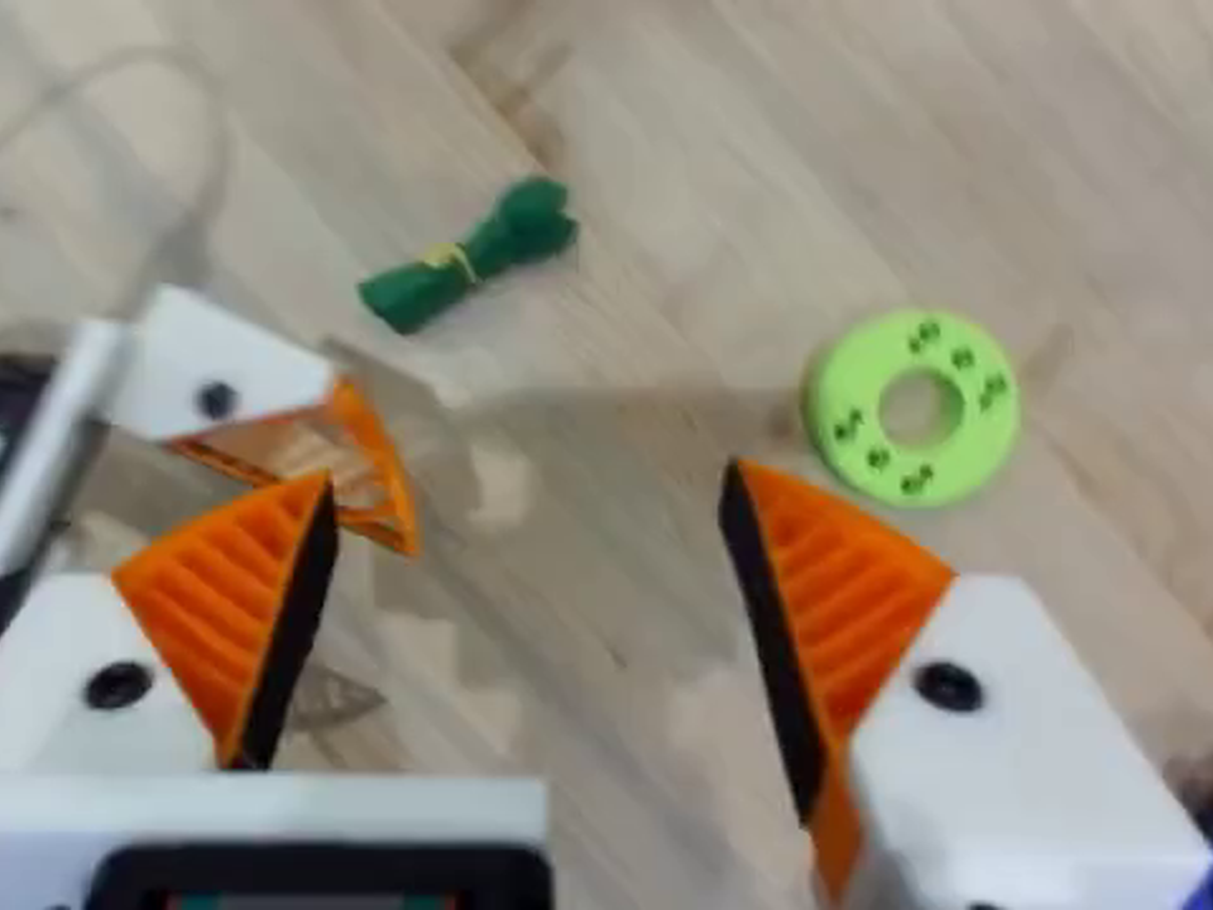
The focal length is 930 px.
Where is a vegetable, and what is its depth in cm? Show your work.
Location: (471, 256)
Edges: (369, 309), (567, 202)
Span in pixels = sqrt((567 - 369)^2 + (309 - 202)^2) = 225 px
Actual span: about 9.7 cm
Depth = focal length * actual span / span in pixels = 930 * 9.7 / 225 = 40.1 cm
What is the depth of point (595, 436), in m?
0.428
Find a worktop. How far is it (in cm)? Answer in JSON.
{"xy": [1103, 228], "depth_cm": 42.4}
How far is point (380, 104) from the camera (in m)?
0.424
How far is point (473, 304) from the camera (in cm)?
42.6
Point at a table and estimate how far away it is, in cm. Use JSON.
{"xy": [746, 127], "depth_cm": 42.3}
